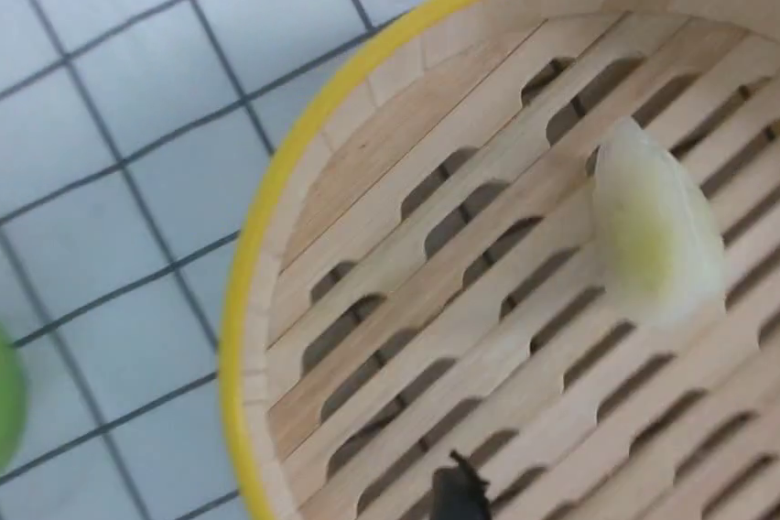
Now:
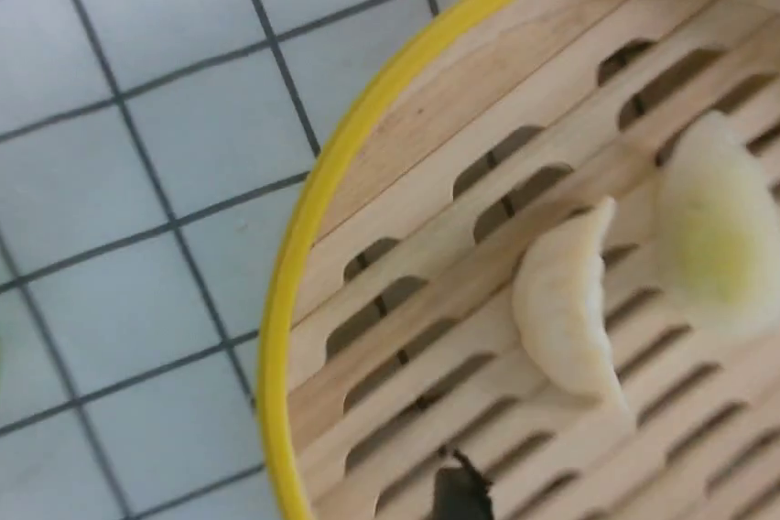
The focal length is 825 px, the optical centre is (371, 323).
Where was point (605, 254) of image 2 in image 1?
[549, 259]
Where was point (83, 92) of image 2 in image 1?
[91, 162]
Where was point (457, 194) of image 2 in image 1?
[404, 215]
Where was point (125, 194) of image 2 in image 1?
[131, 245]
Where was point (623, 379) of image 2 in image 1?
[579, 374]
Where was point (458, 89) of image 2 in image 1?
[402, 122]
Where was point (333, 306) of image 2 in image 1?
[303, 325]
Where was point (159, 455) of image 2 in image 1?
[174, 472]
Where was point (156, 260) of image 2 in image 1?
[161, 299]
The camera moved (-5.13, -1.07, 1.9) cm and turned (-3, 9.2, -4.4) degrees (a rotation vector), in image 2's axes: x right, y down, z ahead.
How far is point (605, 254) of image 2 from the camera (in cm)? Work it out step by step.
Match in image 1: (549, 259)
Lens distortion: small
Without the rotation = (549, 259) rotated by (3, -9.2, 4.4) degrees = (420, 226)
Shift in x = 420 - 605 = -185 px
Pixels from centre = 420 - 371 = 49 px
Depth = (focal length * move right - pixels from centre * move ahead) / shift = (825 * (-5.13) - 49 * 1.9) / (-185) = (-4232.25 - 93.1) / (-185) = -4325.35 / (-185) = 23.4 cm
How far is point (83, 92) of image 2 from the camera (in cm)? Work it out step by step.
Match in image 1: (91, 162)
Lens distortion: small
Without the rotation = (91, 162) rotated by (3, -9.2, 4.4) degrees = (-55, 75)
Shift in x = -55 - 83 = -138 px
Pixels from centre = -55 - 371 = -426 px
Depth = (focal length * move right - pixels from centre * move ahead) / shift = (825 * (-5.13) - (-426) * 1.9) / (-138) = (-4232.25 - (-809.4)) / (-138) = -3422.85 / (-138) = 24.8 cm
